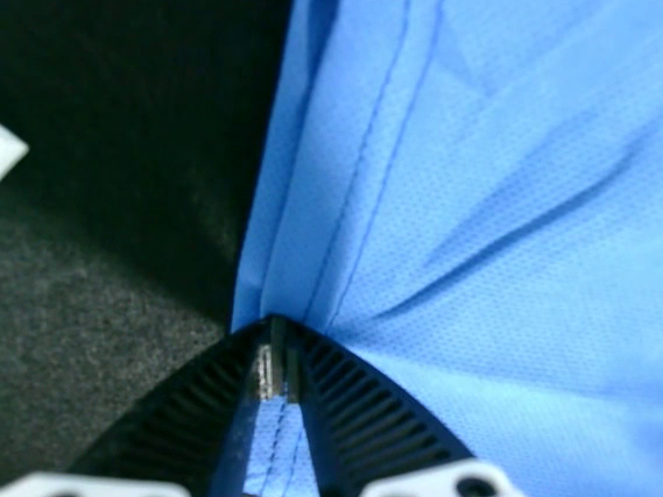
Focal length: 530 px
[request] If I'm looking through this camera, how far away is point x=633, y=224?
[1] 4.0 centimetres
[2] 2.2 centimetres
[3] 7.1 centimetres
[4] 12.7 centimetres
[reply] 4
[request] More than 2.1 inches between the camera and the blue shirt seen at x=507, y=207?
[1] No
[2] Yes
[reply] 2
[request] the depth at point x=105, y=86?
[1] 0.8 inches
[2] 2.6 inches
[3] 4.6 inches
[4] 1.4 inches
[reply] 3
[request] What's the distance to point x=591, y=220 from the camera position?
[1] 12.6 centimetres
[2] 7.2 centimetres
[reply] 1
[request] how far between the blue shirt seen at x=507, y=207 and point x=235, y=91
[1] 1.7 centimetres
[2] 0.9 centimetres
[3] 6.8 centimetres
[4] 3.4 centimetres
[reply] 3
